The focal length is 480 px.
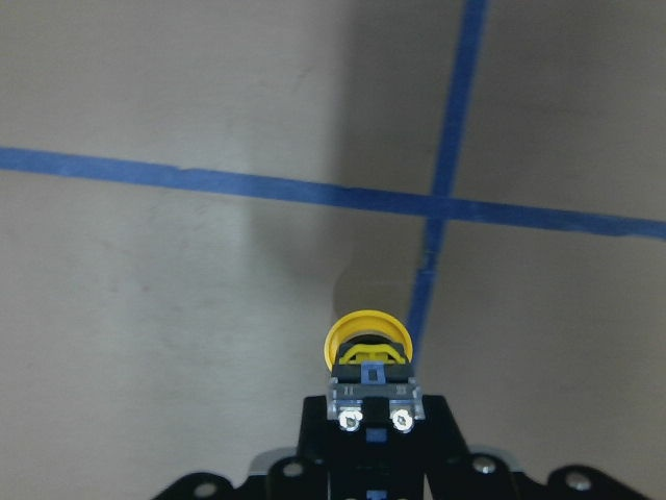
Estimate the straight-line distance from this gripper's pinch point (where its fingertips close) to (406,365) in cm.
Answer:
2.4

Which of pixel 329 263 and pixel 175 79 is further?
pixel 329 263

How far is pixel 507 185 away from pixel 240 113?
0.128 metres

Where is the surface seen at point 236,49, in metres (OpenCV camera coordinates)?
(-0.042, -0.086, 0.205)

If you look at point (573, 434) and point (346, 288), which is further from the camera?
point (573, 434)

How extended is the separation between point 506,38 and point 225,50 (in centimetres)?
12.2

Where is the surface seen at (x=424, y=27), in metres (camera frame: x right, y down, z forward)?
(0.038, -0.096, 0.207)

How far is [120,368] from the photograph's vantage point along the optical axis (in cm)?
23.9

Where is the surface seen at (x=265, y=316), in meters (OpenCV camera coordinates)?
(-0.034, 0.032, 0.237)

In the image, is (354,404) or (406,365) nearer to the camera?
(354,404)

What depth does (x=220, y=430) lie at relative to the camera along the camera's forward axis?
9.91 inches

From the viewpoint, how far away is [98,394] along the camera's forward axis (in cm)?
24.2

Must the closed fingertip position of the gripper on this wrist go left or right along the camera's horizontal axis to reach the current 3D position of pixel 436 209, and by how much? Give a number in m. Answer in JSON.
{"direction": "right", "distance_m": 0.035}

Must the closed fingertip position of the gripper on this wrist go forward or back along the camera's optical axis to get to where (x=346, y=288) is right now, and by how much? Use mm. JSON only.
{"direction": "forward", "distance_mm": 77}

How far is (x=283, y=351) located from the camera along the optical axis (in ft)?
0.796

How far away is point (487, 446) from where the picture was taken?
268 millimetres

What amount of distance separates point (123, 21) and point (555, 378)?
27.0cm

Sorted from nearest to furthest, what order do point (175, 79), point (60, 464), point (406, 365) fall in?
point (406, 365) → point (175, 79) → point (60, 464)

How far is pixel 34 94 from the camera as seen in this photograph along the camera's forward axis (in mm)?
205

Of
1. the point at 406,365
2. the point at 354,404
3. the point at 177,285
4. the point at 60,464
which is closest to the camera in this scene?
the point at 354,404

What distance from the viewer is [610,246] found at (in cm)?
24.1

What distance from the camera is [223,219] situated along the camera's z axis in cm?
22.4

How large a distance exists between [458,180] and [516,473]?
14.1 cm

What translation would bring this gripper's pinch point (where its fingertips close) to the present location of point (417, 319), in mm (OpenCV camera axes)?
(29, -23, 84)

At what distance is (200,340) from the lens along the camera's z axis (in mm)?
238

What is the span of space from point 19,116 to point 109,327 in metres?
0.102

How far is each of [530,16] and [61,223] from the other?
227 millimetres
